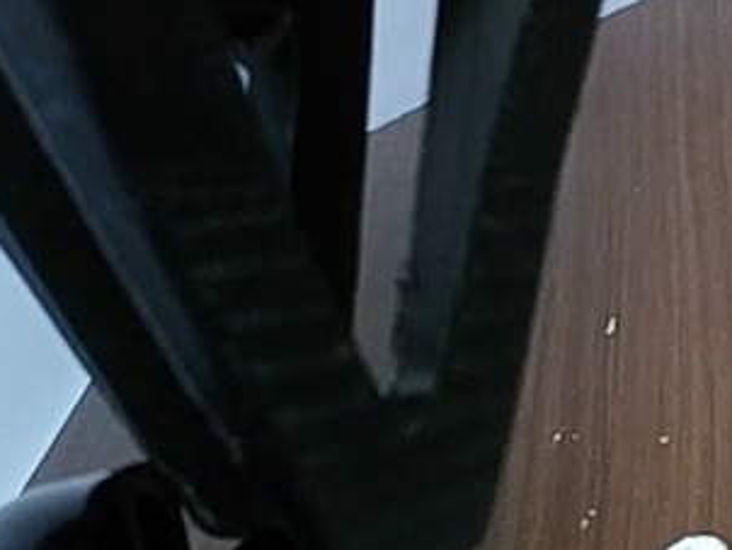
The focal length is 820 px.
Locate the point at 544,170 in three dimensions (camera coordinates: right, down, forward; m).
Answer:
(0.014, -0.008, 0.065)

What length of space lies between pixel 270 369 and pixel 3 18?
29mm

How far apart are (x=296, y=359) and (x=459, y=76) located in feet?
0.093

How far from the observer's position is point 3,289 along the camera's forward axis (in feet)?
2.360

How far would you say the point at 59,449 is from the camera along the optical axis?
0.656 m

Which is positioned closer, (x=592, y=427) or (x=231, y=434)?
(x=231, y=434)

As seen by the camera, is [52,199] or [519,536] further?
[519,536]

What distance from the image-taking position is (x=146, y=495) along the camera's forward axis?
0.073m

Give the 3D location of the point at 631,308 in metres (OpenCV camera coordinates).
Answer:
(0.122, 0.015, 0.360)

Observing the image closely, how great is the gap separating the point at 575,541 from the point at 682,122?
26.9 centimetres

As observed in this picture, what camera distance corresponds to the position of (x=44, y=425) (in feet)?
2.304

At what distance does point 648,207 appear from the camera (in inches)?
16.05

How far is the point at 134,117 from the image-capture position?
0.154 feet

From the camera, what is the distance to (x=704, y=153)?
413mm

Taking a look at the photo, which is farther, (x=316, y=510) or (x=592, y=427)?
(x=592, y=427)

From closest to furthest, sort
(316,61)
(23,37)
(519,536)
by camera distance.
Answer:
(23,37)
(316,61)
(519,536)

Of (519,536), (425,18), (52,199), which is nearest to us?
(52,199)

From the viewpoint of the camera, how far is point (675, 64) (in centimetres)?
50.3

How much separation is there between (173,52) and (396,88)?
0.729 m

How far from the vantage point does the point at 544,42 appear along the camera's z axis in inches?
2.49

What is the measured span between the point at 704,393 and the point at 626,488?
0.159ft

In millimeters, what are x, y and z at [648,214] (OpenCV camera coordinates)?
(145, -32, 403)
